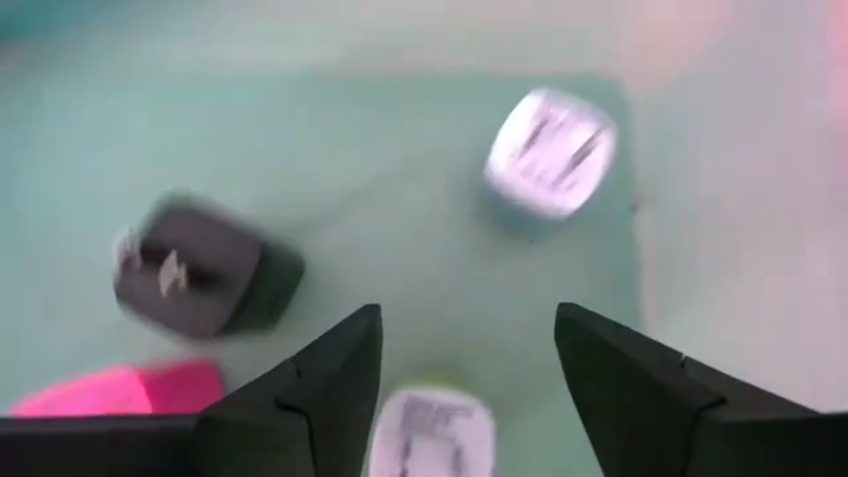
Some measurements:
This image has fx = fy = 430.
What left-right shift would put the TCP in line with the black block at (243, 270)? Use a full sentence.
Taken left-right from the claw, the black block at (243, 270) is located 56 mm to the left.

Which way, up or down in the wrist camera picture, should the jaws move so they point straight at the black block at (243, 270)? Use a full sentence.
In image space, the end effector points at the black block at (243, 270) after moving up.

